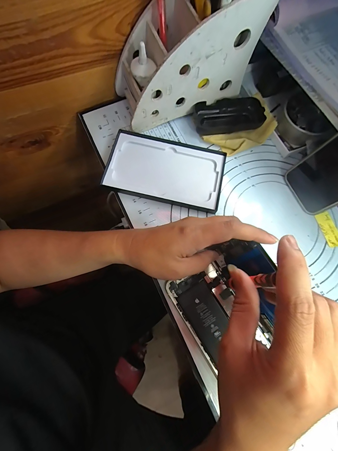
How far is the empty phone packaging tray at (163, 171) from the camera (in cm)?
30.6
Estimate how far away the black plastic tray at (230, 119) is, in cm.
32.9
